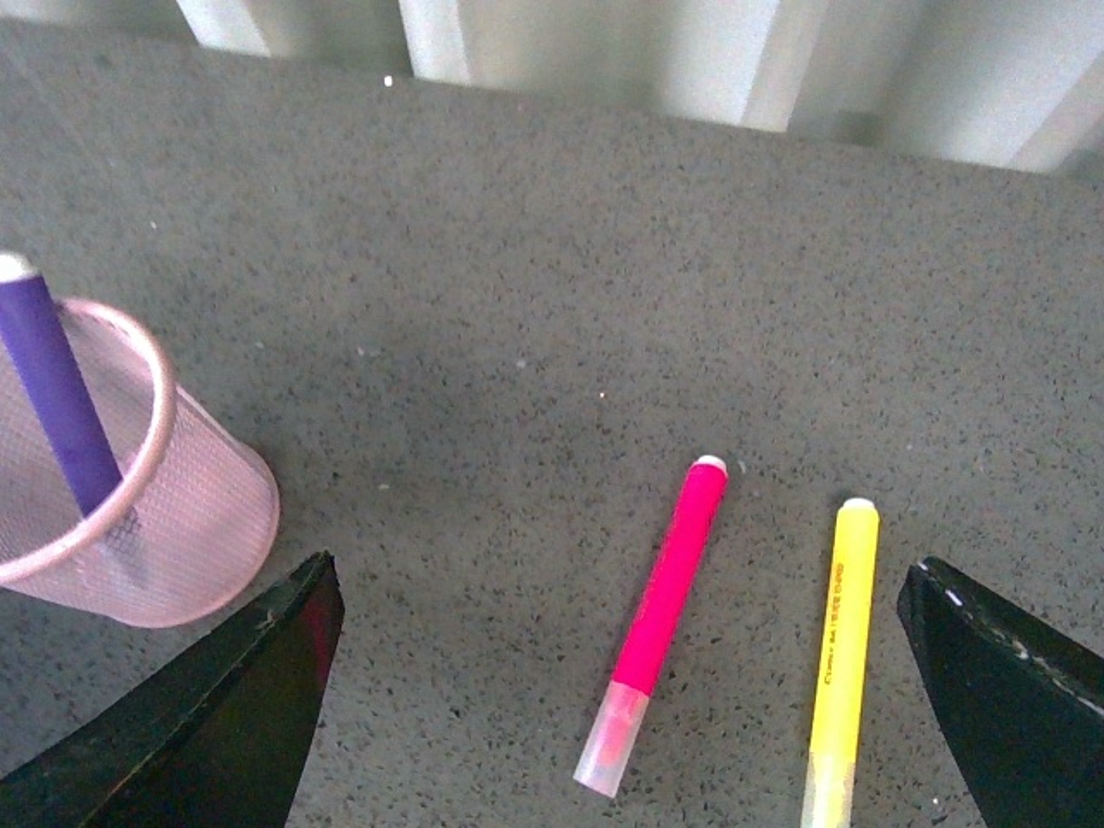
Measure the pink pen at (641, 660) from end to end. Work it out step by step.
Real span ≈ 12.9 cm
Endpoints: (593, 788), (717, 459)
Span in the image = sqrt((717 - 593)^2 + (788 - 459)^2) = 352 px
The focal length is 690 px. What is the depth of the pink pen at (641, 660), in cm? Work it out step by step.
Depth = focal length * real span / span in the image = 690 * 12.9 / 352 = 25.3 cm
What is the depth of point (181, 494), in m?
0.211
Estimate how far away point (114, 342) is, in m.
0.214
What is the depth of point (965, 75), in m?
0.346
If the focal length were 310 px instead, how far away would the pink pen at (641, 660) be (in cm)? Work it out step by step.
Depth = focal length * real span / span in the image = 310 * 12.9 / 352 = 11.4 cm
